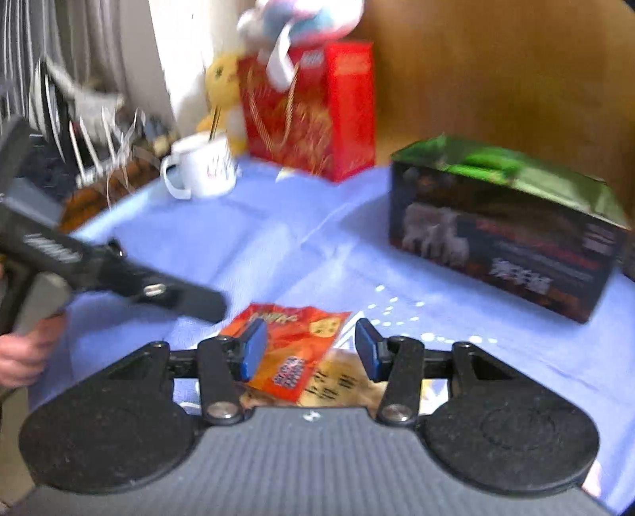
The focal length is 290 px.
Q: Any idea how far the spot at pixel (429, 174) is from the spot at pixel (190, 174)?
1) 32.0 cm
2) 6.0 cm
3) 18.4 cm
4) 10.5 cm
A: 1
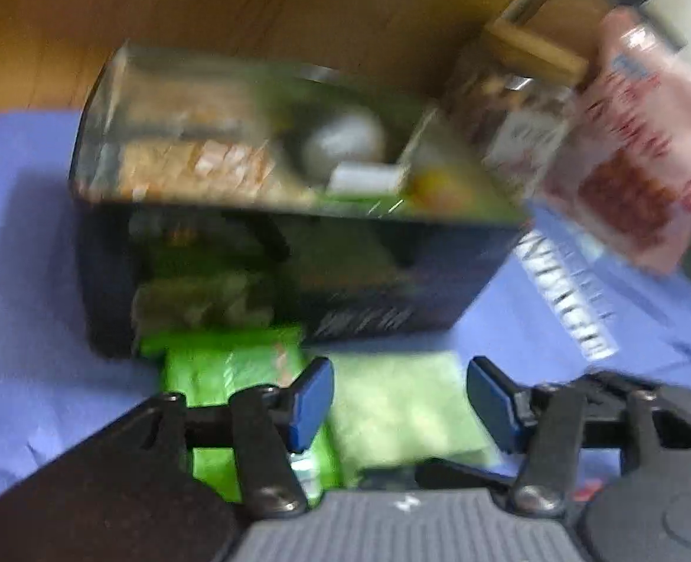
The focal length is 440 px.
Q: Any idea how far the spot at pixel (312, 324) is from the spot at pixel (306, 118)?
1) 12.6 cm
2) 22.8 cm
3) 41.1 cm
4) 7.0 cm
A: 1
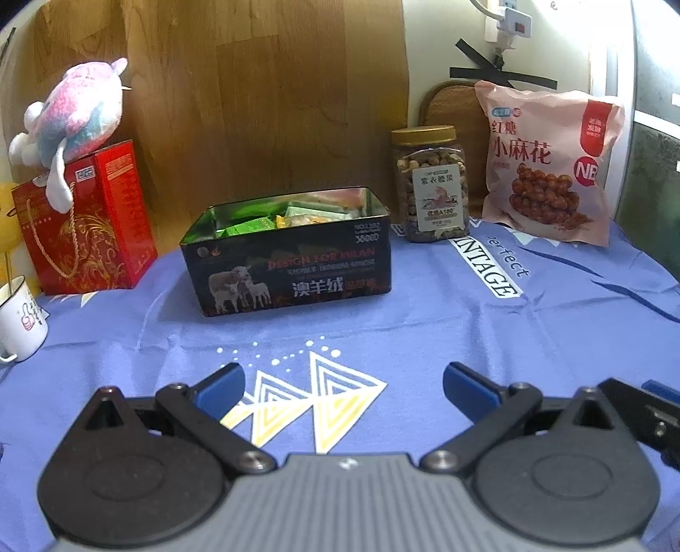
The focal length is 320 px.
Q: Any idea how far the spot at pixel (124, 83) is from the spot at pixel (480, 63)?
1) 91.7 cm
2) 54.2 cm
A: 2
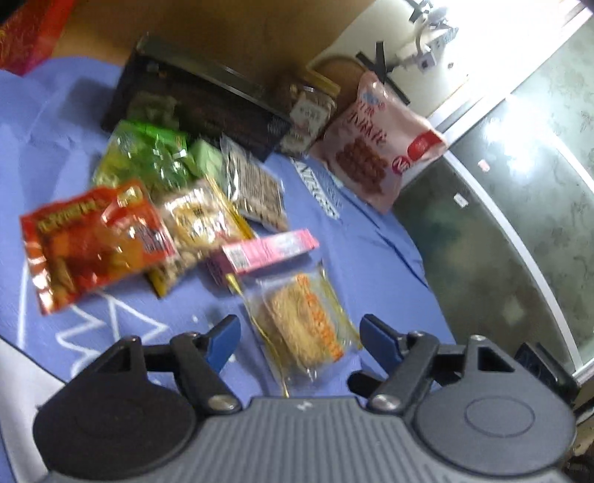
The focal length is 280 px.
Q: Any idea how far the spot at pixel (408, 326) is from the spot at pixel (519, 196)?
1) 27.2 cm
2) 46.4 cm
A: 2
